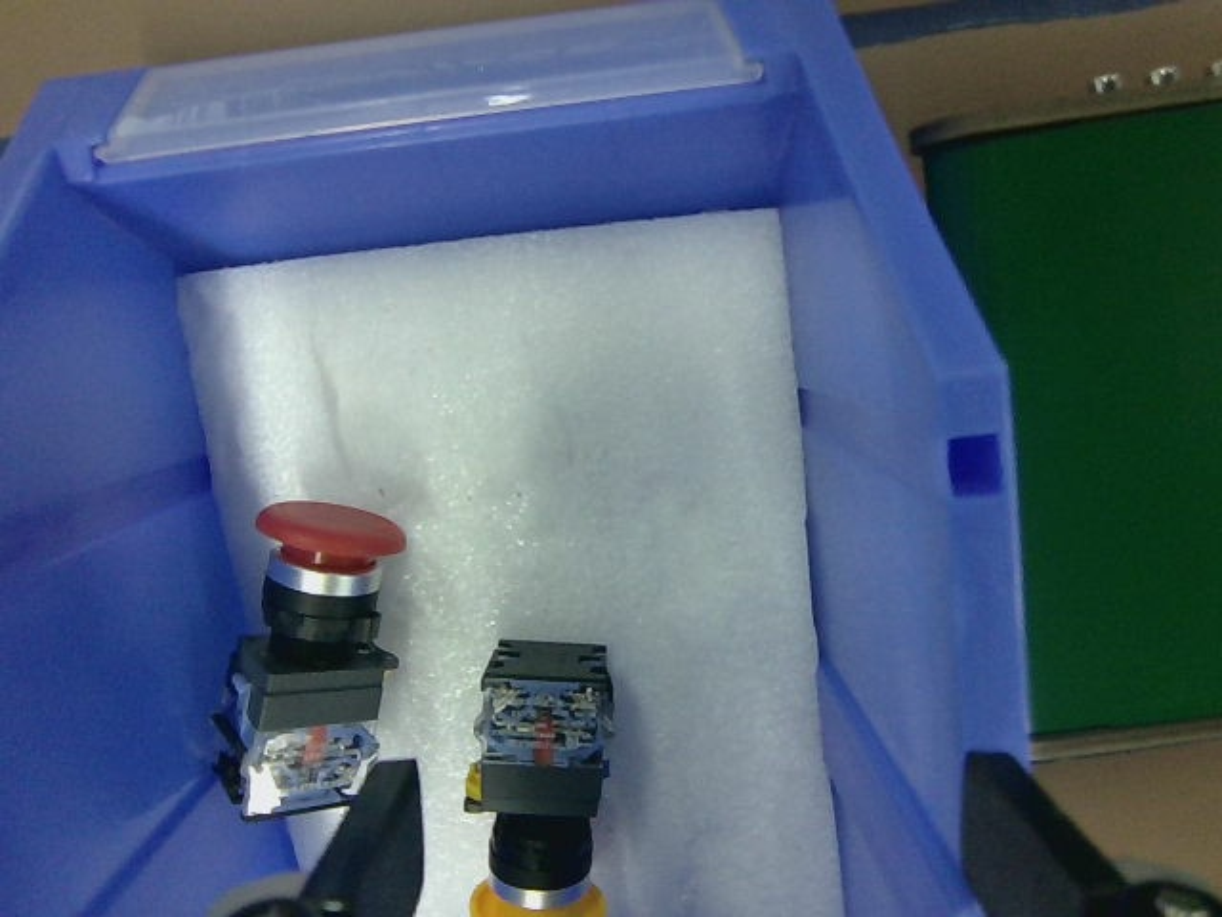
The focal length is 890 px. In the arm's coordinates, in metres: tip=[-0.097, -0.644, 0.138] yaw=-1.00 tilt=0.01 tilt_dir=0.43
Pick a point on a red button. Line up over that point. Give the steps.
Red button: pixel (325, 535)
Where the gripper would land: (661, 624)
Offset right in the picture ≈ -0.084 m
Offset up in the picture ≈ 0.035 m
Picture right, in the arm's axes = (cos(yaw), sin(yaw)) = (cos(-1.00), sin(-1.00)) = (0.540, -0.841)
Picture up, in the arm's axes = (-sin(yaw), cos(yaw)) = (0.841, 0.540)
Move = offset right × picture right + offset up × picture up = -0.084 × (0.540, -0.841) + 0.035 × (0.841, 0.540) = (-0.016, 0.090) m
New position = tip + move = (-0.097, -0.644) + (-0.016, 0.090) = (-0.113, -0.554) m
Distance to move = √((-0.016)² + 0.090²) = 0.091 m
Lined up to begin with (within 0.02 m)? 0.091 ≥ 0.02, so no
